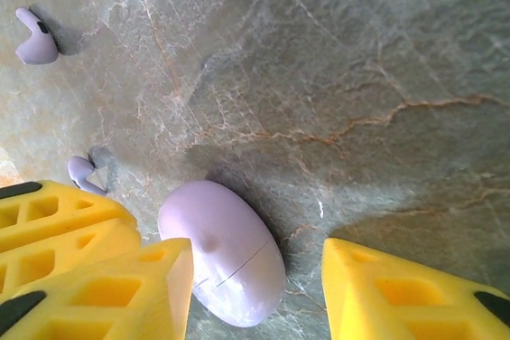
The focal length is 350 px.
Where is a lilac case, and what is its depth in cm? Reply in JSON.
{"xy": [226, 254], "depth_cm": 9.7}
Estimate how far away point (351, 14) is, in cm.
5.9
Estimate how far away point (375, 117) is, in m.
0.064
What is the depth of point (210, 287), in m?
0.101
